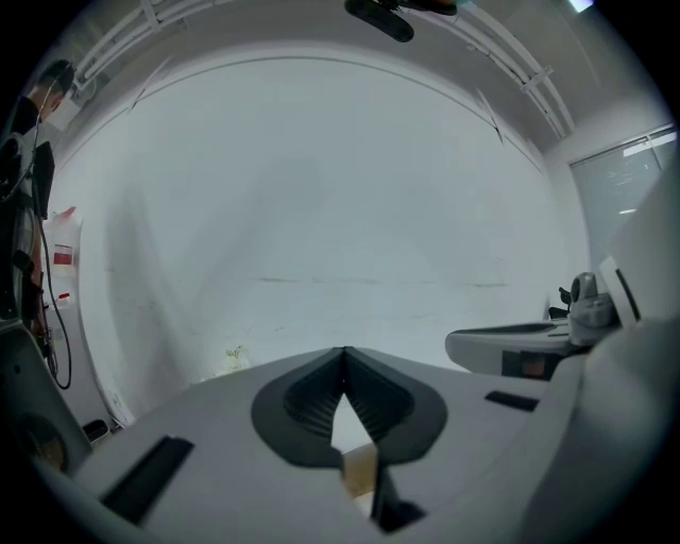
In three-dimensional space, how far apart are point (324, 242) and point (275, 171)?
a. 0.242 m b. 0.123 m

a.

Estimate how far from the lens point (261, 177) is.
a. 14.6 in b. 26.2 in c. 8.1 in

a.

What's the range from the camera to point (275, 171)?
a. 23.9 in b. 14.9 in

b.

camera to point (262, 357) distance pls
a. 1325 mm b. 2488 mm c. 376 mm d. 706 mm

c.

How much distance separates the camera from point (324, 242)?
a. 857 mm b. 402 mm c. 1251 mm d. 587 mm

b.

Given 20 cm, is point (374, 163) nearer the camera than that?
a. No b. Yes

a.

